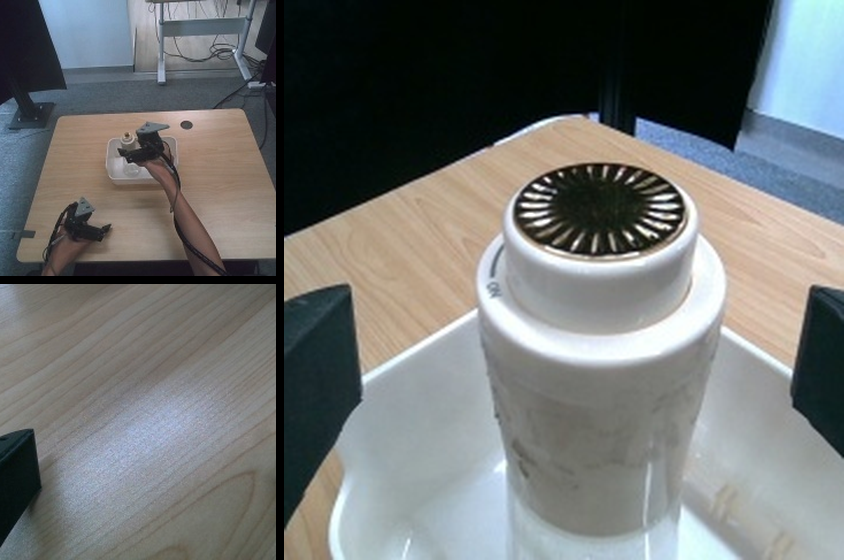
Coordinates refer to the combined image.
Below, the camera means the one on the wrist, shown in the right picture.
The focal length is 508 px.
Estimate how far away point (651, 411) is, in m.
0.084
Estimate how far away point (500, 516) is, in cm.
22.1
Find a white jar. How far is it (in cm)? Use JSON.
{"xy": [597, 360], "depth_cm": 7.7}
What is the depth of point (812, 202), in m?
1.494
